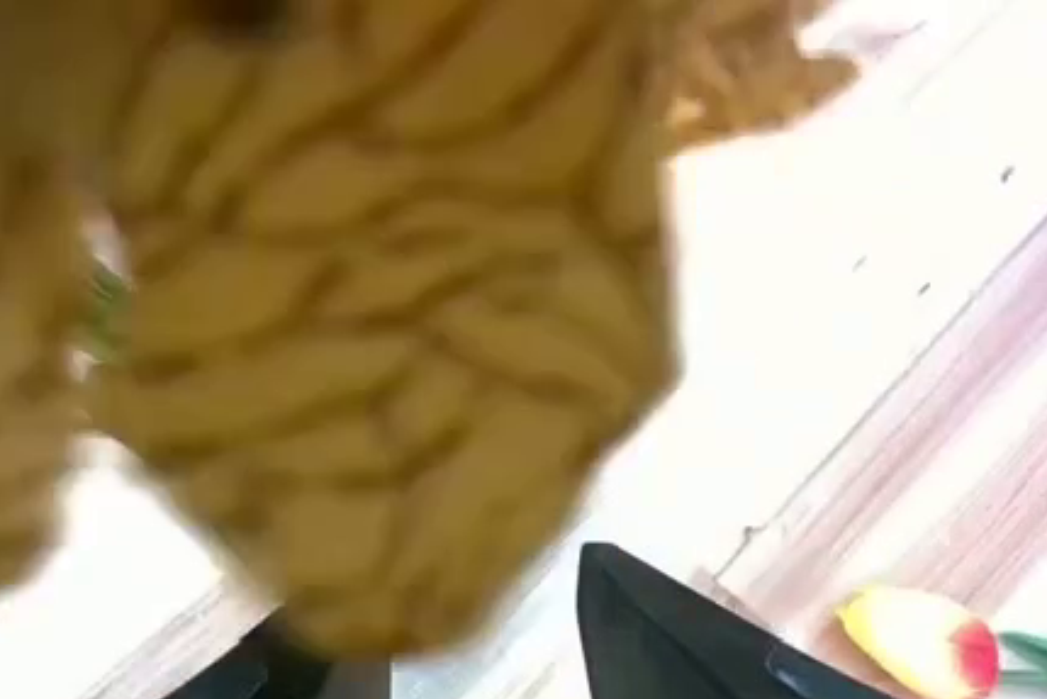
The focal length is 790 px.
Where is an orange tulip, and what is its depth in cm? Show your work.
Position in the image: (931, 644)
Opposite edges: (893, 678), (952, 603)
Apparent span = sqrt((952 - 893)**2 + (678 - 603)**2) = 95 px
Real span ~ 3.3 cm
Distance from the camera = focal length * real span / apparent span = 790 * 3.3 / 95 = 27.4 cm
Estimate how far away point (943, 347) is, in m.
0.32
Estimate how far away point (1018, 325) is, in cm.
32.2
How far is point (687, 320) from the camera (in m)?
0.34
